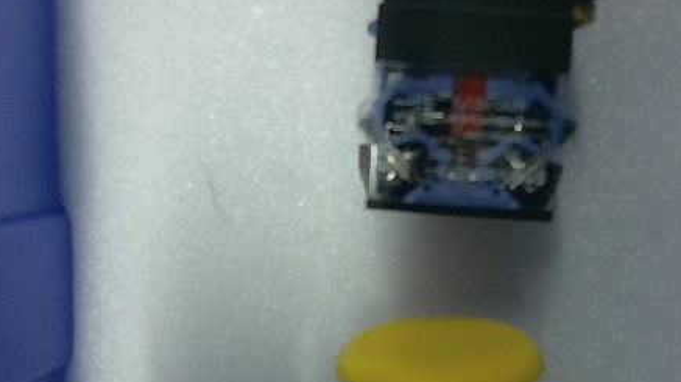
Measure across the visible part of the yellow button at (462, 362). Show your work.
Real size: about 4.1 cm
Edges: (338, 362), (541, 362)
Size in the image = 541 - 338 = 203 px
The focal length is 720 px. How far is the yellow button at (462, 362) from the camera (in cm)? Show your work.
Distance from the camera = focal length * real size / size in the image = 720 * 4.1 / 203 = 14.5 cm
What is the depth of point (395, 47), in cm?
11.8
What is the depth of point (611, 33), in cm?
14.9
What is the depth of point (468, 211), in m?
0.123
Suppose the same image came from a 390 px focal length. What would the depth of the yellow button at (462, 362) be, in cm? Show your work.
Distance from the camera = focal length * real size / size in the image = 390 * 4.1 / 203 = 7.9 cm
